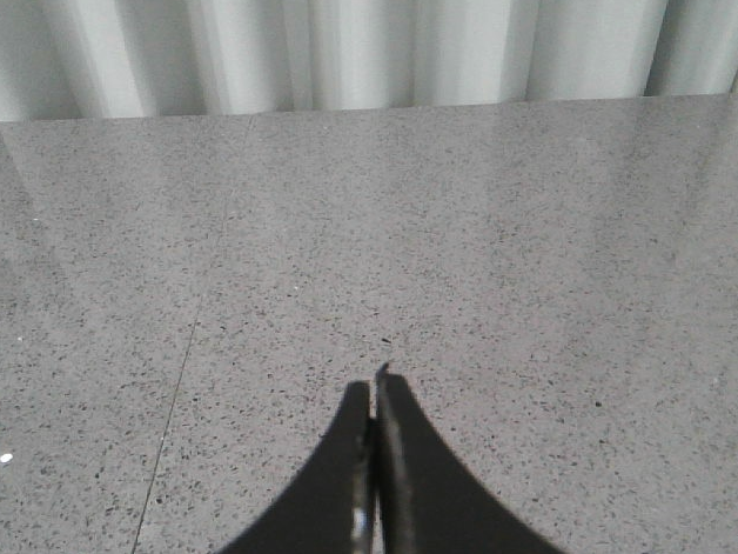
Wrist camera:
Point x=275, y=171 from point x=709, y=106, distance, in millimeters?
478 millimeters.
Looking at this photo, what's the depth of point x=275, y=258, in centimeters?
43.5 centimeters.
